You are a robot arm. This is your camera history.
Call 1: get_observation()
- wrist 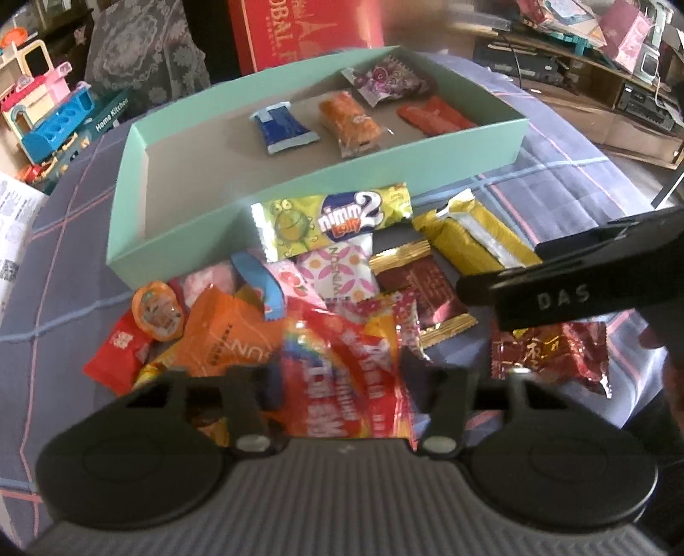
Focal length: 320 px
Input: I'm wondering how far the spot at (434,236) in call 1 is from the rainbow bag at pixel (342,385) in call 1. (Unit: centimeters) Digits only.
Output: 14.3
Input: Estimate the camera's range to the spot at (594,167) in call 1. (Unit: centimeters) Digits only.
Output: 29.5
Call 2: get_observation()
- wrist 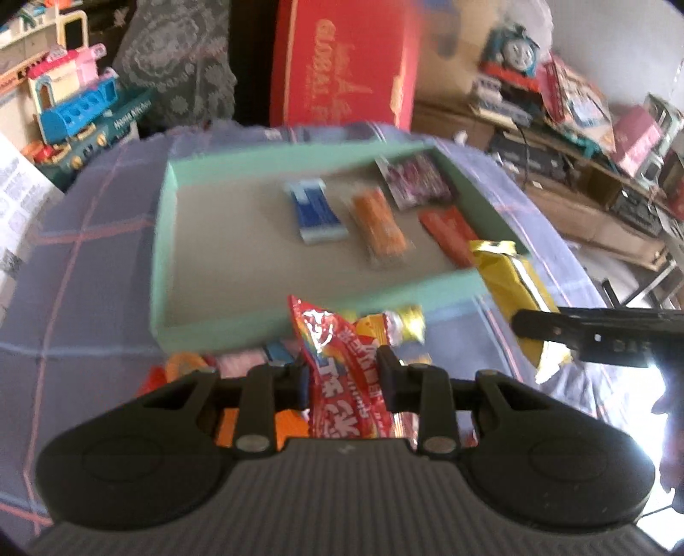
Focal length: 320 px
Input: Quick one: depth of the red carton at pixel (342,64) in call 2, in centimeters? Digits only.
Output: 61.3
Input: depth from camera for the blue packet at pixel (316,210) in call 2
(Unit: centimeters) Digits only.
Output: 36.2
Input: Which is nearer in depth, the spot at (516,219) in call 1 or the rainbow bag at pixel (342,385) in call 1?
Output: rainbow bag at pixel (342,385) in call 1
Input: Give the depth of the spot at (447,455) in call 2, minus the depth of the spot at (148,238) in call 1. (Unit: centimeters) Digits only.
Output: -19.9
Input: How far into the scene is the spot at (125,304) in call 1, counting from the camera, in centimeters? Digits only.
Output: 21.9
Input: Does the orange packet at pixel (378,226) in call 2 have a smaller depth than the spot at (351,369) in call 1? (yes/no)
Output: no
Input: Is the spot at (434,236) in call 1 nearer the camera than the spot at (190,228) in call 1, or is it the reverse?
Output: spot at (190,228) in call 1
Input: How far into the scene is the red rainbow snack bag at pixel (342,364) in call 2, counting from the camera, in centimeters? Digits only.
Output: 13.2
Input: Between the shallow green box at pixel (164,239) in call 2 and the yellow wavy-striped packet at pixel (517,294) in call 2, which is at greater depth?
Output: shallow green box
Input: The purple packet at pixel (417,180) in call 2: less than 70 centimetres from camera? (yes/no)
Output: yes
